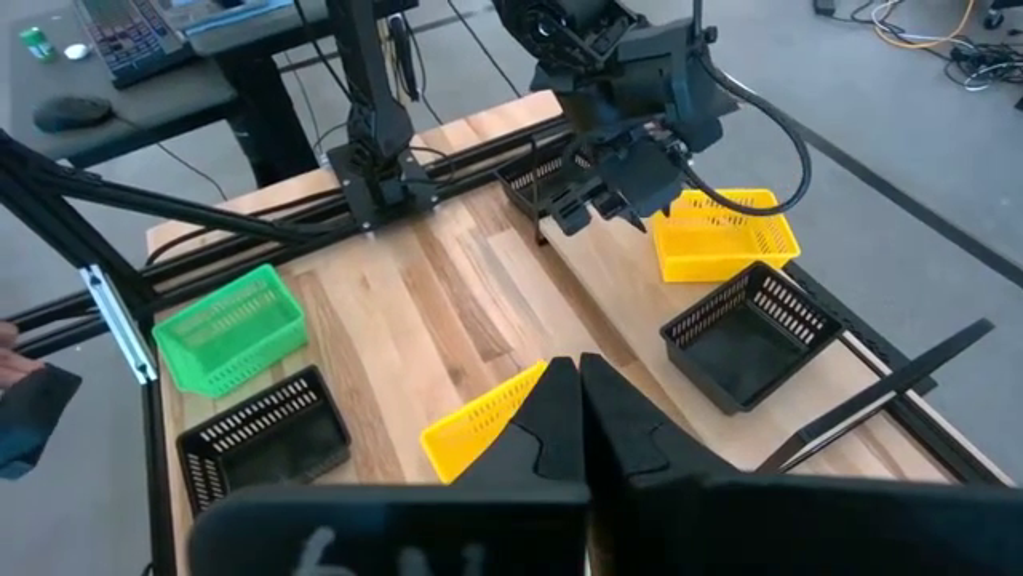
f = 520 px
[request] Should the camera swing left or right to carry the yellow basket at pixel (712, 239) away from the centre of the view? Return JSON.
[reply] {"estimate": "left"}
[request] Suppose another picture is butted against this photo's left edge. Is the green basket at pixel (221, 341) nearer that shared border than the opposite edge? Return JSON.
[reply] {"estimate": "yes"}
